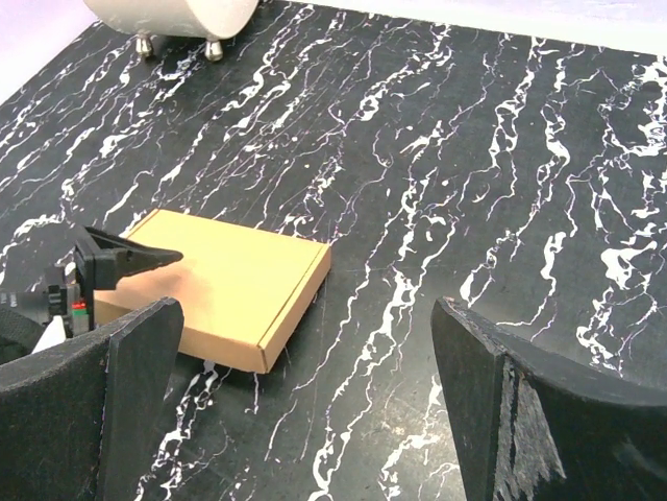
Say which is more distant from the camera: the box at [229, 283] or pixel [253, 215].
pixel [253, 215]

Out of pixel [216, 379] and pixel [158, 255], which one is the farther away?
pixel [216, 379]

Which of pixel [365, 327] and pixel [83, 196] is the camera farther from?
pixel [83, 196]

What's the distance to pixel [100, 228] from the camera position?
approximately 52.4 cm

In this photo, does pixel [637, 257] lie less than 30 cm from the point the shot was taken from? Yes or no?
no

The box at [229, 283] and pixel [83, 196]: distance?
approximately 29.4 cm

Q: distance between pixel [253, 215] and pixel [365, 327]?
approximately 18.0 cm

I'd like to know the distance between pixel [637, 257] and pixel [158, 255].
approximately 40.3 cm

